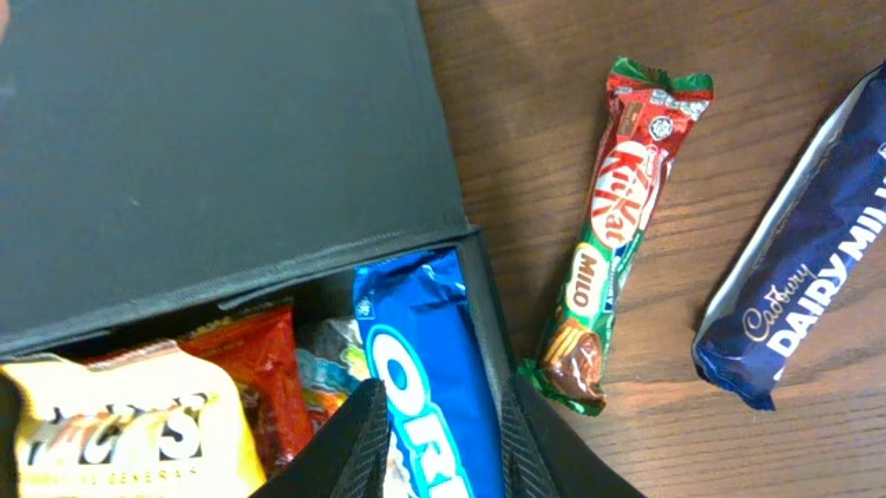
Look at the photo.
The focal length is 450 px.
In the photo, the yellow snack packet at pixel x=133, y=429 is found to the left of the gripper.
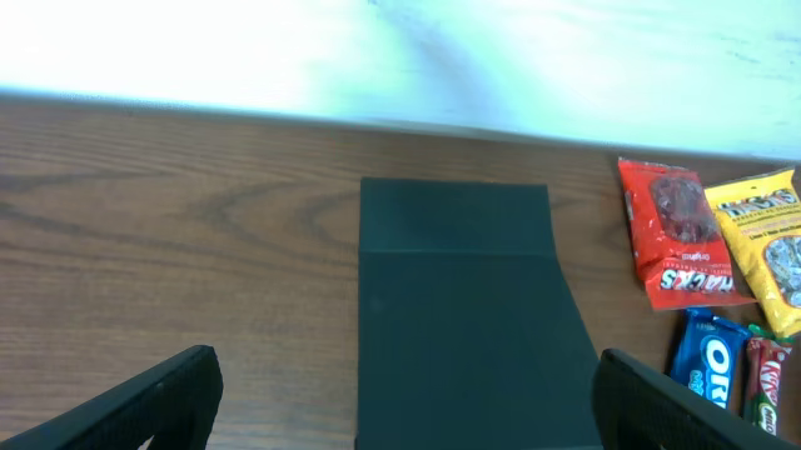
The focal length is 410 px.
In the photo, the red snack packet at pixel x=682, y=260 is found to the right of the gripper.
